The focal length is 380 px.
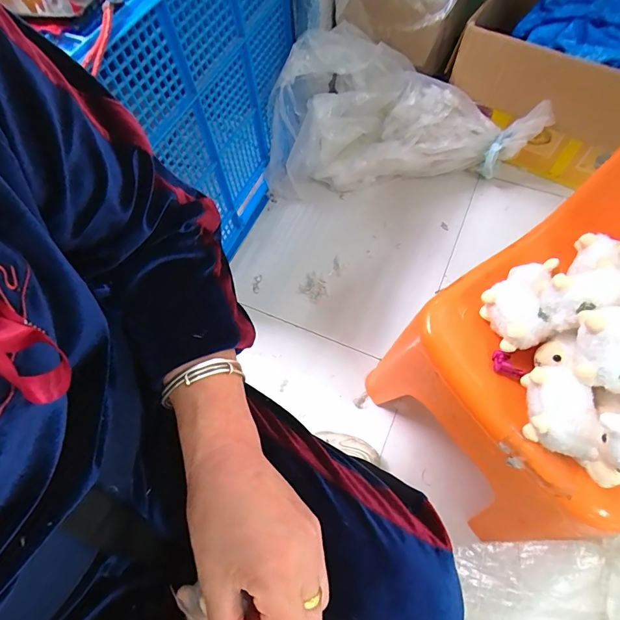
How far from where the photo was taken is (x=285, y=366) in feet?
2.71

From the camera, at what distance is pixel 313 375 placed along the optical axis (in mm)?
812

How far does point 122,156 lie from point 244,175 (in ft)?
2.11

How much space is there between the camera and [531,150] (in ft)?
3.18

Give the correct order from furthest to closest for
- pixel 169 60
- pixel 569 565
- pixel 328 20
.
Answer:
1. pixel 328 20
2. pixel 169 60
3. pixel 569 565

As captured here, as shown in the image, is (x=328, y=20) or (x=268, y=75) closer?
(x=268, y=75)

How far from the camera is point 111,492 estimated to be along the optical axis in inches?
11.86

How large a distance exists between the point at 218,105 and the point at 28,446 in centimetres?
67.3

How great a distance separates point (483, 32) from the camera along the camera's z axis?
0.85m

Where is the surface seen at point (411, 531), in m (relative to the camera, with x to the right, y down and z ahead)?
(0.076, 0.166, 0.288)

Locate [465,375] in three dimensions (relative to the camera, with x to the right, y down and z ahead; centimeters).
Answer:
(19.6, 8.2, 48.4)

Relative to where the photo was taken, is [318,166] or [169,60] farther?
[318,166]

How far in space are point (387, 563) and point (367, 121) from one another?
945 millimetres

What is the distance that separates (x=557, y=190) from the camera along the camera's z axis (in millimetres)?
968

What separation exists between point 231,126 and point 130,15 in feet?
0.95

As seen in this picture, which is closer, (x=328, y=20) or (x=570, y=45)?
(x=570, y=45)

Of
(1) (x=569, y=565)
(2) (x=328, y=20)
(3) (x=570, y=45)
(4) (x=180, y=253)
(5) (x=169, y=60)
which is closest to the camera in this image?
(4) (x=180, y=253)

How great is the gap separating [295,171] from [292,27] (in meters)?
0.29

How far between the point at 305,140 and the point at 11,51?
760mm

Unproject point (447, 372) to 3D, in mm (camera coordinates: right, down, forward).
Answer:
(176, 80, 492)

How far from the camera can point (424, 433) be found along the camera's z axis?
0.74 m

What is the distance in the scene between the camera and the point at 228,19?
65.0 cm

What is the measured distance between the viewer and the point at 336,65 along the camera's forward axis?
0.83 meters
